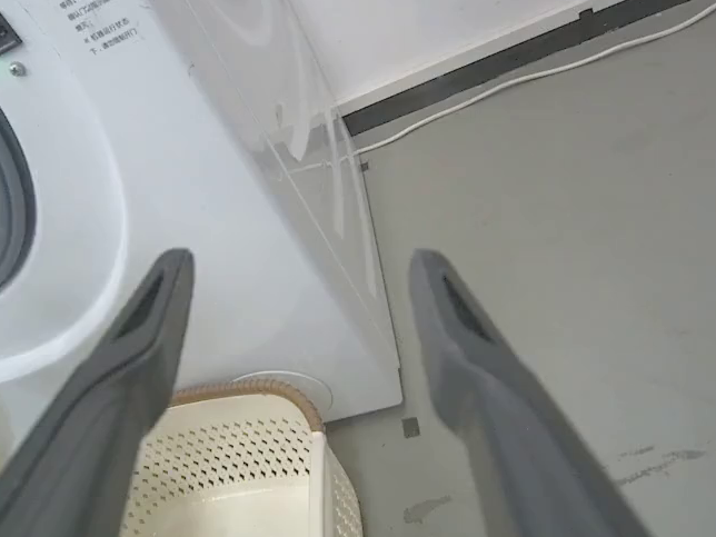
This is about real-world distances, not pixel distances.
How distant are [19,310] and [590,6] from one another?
844 millimetres

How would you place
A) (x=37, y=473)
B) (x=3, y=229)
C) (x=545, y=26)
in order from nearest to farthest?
(x=37, y=473) → (x=3, y=229) → (x=545, y=26)

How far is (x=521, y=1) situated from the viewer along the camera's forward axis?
80.7 cm

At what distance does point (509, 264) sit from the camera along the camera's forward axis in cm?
66.4

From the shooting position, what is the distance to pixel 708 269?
22.68 inches

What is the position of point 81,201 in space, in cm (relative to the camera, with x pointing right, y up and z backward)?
(-19.7, 4.7, -36.5)

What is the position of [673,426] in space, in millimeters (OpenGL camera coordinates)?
(261, -131, -496)

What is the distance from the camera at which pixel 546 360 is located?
1.875 ft

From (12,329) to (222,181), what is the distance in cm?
26.9

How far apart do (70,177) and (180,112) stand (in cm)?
10.8

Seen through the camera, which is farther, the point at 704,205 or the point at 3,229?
the point at 704,205

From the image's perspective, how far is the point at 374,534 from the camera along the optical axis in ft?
1.701

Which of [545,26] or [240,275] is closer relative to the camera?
[240,275]

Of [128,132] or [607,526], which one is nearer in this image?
[607,526]

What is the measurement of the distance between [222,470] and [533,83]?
70.3 cm

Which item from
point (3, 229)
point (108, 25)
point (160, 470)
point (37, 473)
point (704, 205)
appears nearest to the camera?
point (37, 473)

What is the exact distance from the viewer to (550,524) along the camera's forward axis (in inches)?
2.65

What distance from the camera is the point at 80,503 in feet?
0.197

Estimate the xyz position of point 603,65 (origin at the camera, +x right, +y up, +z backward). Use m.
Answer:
(0.356, 0.299, -0.824)

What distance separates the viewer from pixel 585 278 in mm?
617

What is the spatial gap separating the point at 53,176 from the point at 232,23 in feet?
0.577

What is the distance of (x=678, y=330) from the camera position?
54.7 cm

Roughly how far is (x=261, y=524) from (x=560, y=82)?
2.369 ft
